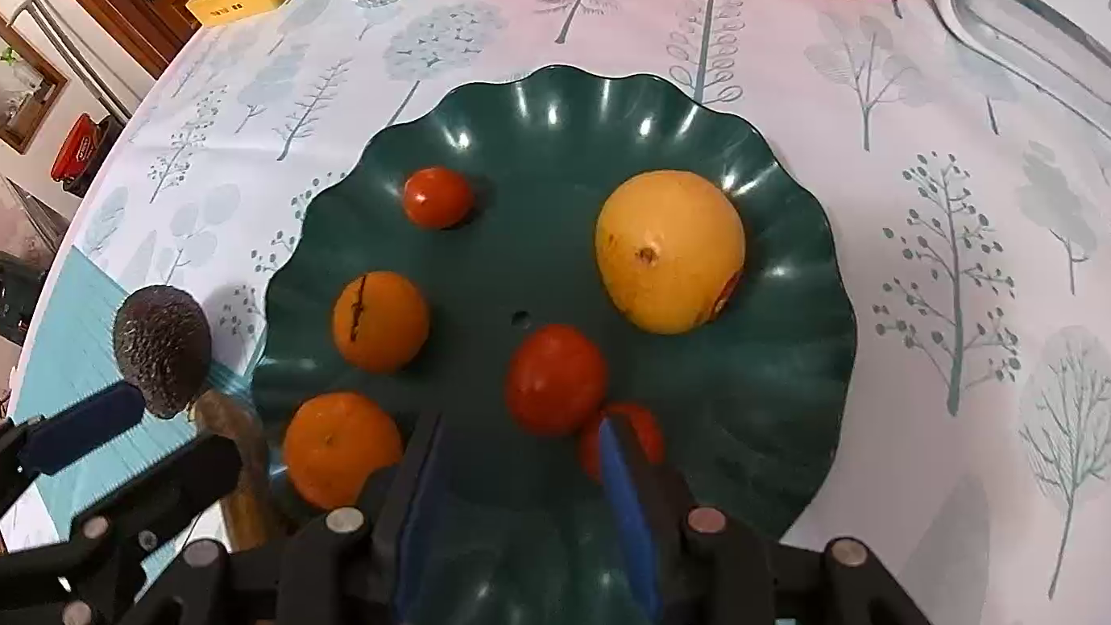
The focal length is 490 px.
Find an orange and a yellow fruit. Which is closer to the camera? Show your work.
Orange: pixel (380, 312), depth: about 17.9 cm
Yellow fruit: pixel (671, 236), depth: about 14.3 cm
Comparison: 14.3 < 17.9
Closer: yellow fruit
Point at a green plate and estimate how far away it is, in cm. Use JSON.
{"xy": [747, 396], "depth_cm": 15.6}
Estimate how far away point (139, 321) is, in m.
0.198
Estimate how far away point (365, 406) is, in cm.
16.9
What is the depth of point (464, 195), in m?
0.212
